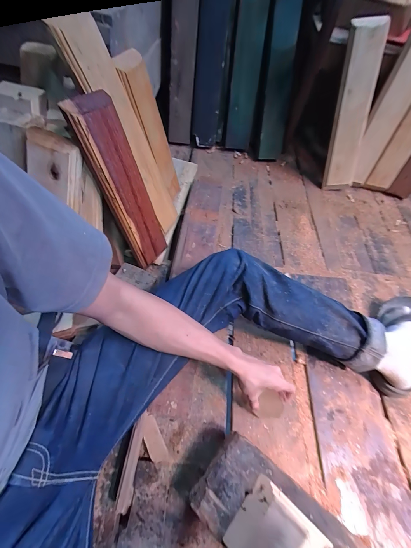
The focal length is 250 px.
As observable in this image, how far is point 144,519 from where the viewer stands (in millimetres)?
452

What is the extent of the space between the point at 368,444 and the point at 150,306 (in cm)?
54.7

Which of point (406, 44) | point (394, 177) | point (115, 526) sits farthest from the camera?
point (394, 177)

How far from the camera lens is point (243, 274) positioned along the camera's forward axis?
0.51m

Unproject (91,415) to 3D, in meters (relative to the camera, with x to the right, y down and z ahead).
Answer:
(-0.171, 0.212, 0.376)

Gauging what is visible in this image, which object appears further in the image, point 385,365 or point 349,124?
point 349,124

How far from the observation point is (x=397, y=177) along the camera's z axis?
93.5 centimetres

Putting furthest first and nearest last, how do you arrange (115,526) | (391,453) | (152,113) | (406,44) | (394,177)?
(394,177)
(406,44)
(152,113)
(391,453)
(115,526)

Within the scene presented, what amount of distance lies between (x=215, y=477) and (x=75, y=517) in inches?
8.23

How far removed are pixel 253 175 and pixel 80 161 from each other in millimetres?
670

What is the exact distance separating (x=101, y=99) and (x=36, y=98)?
0.486 ft

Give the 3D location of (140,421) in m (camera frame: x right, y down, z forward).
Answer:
(-0.132, 0.296, 0.505)

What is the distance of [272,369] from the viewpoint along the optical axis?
0.49 metres

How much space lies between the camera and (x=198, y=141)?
1045 millimetres

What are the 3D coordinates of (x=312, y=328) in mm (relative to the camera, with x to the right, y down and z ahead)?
(225, 116, 529)

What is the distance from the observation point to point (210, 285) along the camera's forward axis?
489 mm

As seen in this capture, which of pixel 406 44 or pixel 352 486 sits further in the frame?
pixel 406 44

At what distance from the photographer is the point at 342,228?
0.87m

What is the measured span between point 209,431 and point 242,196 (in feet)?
2.47

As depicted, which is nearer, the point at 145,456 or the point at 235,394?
the point at 145,456

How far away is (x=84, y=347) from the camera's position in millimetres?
414

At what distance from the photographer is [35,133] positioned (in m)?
0.49

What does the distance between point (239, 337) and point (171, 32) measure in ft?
3.56
